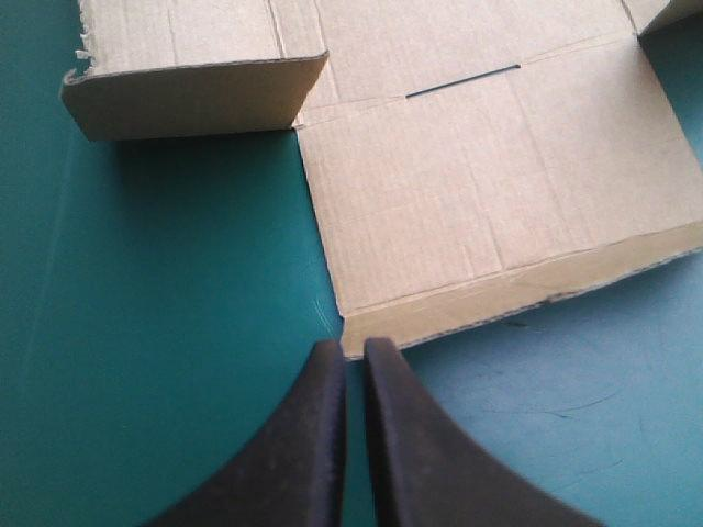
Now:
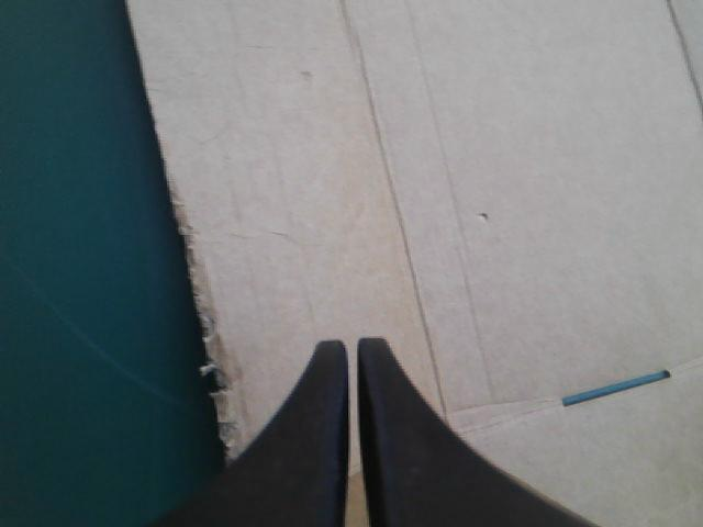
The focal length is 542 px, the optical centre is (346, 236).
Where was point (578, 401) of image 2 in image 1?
[421, 92]
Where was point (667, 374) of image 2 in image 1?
[516, 66]
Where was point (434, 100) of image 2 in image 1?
out of view
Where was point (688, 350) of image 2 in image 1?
[539, 44]
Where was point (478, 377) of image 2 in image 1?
[326, 83]
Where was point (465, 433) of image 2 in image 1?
[313, 123]
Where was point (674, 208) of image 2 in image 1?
out of view
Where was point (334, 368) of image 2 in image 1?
on the gripper
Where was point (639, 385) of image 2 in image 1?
[485, 77]
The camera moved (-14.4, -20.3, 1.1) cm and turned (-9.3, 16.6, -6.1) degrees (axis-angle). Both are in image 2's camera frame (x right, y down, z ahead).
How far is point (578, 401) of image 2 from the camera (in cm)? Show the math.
In image 1: (421, 92)
Lens distortion: small
With the camera's turn undone = (421, 92) rotated by (9.3, -16.6, 6.1) degrees = (283, -6)
Shift in y = -6 - 401 = -407 px
Pixels from centre = -6 - 236 = -242 px
Depth = (focal length * move down - pixels from centre * move ahead) / shift = (542 * (-20.3) - (-242) * 1.1) / (-407) = (-11002.6 - (-266.2)) / (-407) = -10736.4 / (-407) = 26.4 cm
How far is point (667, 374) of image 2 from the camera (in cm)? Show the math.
In image 1: (516, 66)
Lens distortion: small
With the camera's turn undone = (516, 66) rotated by (9.3, -16.6, 6.1) degrees = (381, -14)
Shift in y = -14 - 374 = -388 px
Pixels from centre = -14 - 236 = -250 px
Depth = (focal length * move down - pixels from centre * move ahead) / shift = (542 * (-20.3) - (-250) * 1.1) / (-388) = (-11002.6 - (-275)) / (-388) = -10727.6 / (-388) = 27.6 cm
